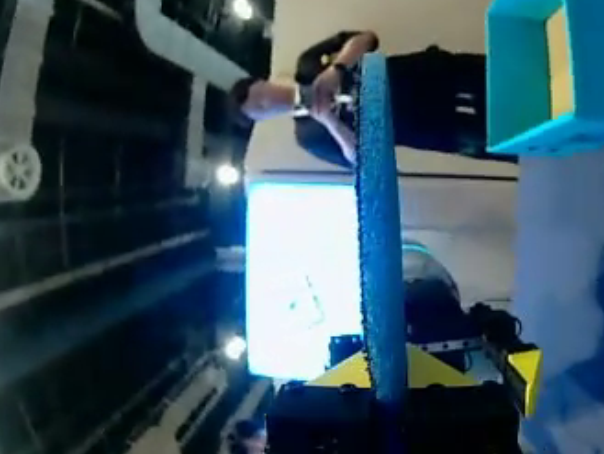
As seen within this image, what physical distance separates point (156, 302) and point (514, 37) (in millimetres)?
5113

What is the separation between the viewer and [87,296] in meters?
3.88

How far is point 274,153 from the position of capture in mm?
2082

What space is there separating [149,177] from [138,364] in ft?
7.85

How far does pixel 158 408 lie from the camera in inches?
186.77

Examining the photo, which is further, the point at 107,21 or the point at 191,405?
the point at 191,405

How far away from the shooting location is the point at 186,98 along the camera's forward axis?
5086 mm

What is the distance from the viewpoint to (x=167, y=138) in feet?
16.16

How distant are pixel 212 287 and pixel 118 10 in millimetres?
4134

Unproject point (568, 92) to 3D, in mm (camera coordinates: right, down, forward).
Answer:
(467, -243, 542)

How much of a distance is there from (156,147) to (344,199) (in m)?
3.64

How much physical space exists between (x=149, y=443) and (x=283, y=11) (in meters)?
5.26

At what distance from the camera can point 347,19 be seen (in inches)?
82.31

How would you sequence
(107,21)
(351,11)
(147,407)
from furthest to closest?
(147,407), (107,21), (351,11)

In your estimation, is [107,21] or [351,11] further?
[107,21]

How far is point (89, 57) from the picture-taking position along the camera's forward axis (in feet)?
11.41

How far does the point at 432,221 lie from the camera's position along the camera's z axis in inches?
74.77

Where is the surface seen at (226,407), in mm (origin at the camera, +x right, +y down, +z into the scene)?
(-1344, 2876, 5746)

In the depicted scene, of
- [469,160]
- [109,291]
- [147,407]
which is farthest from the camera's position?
[147,407]

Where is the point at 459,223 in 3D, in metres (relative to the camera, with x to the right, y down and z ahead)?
(0.806, -0.014, 1.869)

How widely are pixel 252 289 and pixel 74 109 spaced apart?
9.939ft

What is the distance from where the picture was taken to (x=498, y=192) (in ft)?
5.95

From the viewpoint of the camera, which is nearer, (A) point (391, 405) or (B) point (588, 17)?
(A) point (391, 405)
